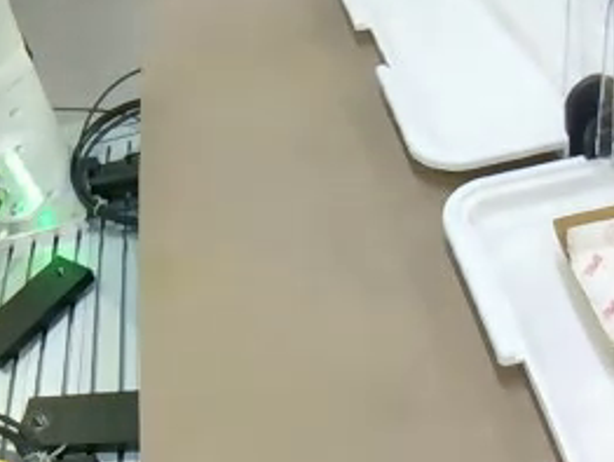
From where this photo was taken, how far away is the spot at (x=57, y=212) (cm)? Looking through the camera, the spot at (x=57, y=212) is about 99.9 centimeters away.
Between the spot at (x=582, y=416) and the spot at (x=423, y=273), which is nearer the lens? In the depth comparison of the spot at (x=423, y=273) and the spot at (x=582, y=416), the closer one is the spot at (x=582, y=416).
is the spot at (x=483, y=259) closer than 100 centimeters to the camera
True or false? True.
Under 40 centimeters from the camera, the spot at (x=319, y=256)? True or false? False.
